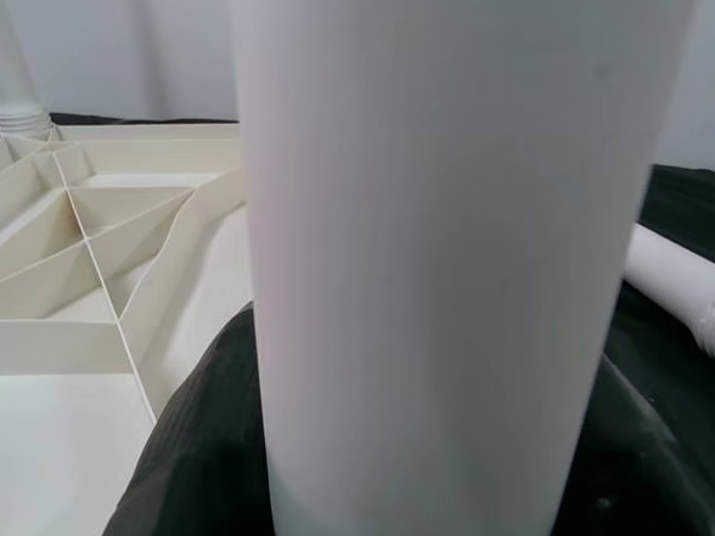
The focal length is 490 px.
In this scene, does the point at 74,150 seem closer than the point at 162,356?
No

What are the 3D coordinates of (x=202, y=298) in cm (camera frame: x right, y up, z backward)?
(-9.1, -1.8, -28.5)

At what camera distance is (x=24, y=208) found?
385 millimetres

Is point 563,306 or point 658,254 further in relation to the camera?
point 658,254

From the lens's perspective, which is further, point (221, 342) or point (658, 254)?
point (658, 254)

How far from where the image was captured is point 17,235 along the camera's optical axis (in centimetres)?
33.1

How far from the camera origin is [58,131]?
16.87 inches

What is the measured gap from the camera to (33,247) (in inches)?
13.14

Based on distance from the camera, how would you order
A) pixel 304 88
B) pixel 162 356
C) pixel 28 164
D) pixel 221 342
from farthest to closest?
pixel 28 164, pixel 162 356, pixel 221 342, pixel 304 88

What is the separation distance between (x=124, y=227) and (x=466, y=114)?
1.076 ft

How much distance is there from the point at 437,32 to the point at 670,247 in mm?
264

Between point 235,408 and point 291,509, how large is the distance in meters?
0.014

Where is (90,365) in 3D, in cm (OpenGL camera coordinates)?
(-12.9, -4.7, -23.4)

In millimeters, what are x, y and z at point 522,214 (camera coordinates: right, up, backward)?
(17, 5, -50)

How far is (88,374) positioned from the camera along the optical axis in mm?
229

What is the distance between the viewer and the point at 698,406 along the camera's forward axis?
22.1 cm

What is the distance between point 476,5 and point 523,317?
0.105 ft

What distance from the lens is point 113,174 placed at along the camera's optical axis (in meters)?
0.442

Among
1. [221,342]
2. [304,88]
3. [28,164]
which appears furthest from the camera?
[28,164]

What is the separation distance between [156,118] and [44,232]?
0.254 m

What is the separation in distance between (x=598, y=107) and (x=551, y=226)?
12mm

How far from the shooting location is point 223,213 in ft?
1.277

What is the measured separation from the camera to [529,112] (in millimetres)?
46
